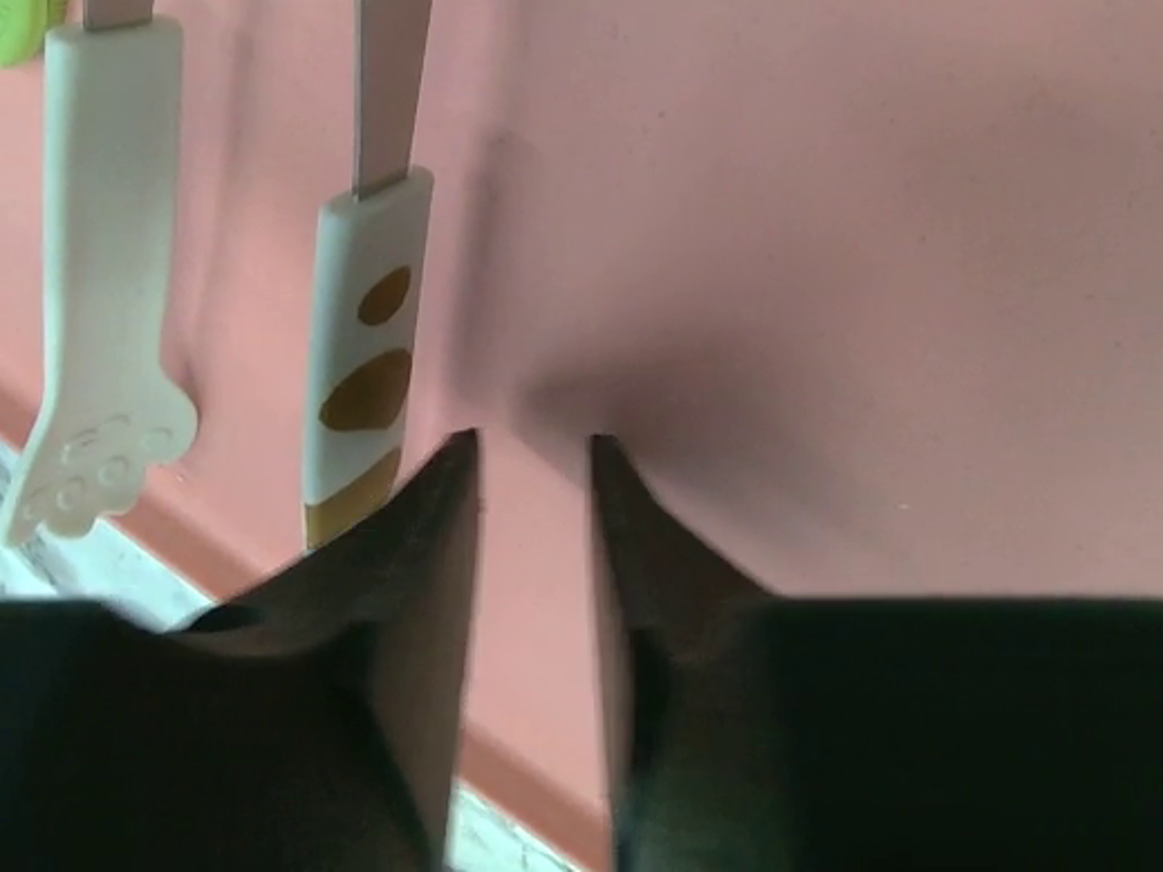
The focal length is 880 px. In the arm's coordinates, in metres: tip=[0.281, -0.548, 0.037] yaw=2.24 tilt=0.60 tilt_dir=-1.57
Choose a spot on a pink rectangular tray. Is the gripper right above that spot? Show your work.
Pink rectangular tray: pixel (852, 126)
Spot straight below the gripper: (561, 427)
Gap right in the picture ~ 0.042 m
Gap up in the picture ~ 0.060 m
Picture right, in the arm's axes = (cos(yaw), sin(yaw)) = (cos(2.24), sin(2.24)) = (-0.620, 0.784)
Picture up, in the arm's axes = (-sin(yaw), cos(yaw)) = (-0.784, -0.620)
Move = gap right * picture right + gap up * picture up = 0.042 * (-0.620, 0.784) + 0.060 * (-0.784, -0.620) = (-0.073, -0.004) m
Target = tip + move = (0.281, -0.548) + (-0.073, -0.004) = (0.208, -0.552) m
Distance to move = sqrt((-0.073)**2 + (-0.004)**2) = 0.073 m
Lined up (within 0.02 m)? 0.073 >= 0.02, so no
